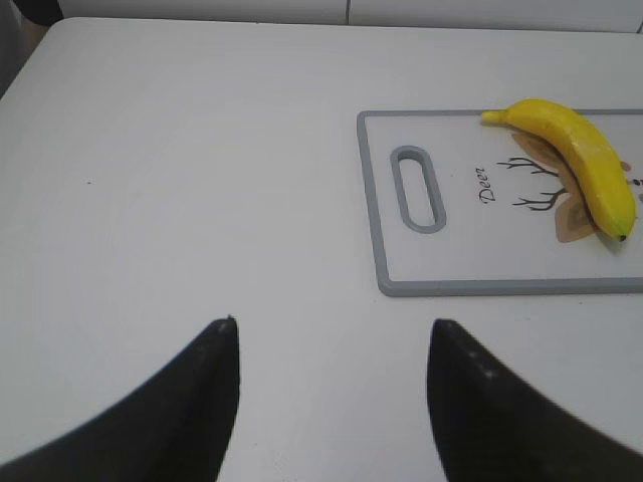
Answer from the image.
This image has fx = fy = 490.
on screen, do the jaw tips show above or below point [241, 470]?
In the image, the jaw tips are above point [241, 470].

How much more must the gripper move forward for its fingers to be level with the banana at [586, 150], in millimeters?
Something like 355 mm.

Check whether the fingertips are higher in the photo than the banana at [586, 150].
No.

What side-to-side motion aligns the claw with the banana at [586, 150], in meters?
For the banana at [586, 150]: 0.237 m to the right.

